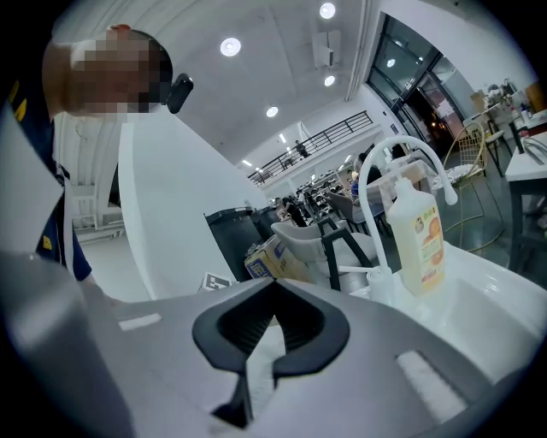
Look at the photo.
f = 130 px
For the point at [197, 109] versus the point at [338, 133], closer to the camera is the point at [197, 109].
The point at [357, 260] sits 2 feet from the camera.
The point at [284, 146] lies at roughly 19 feet from the camera.
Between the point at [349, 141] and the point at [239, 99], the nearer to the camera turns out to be the point at [239, 99].
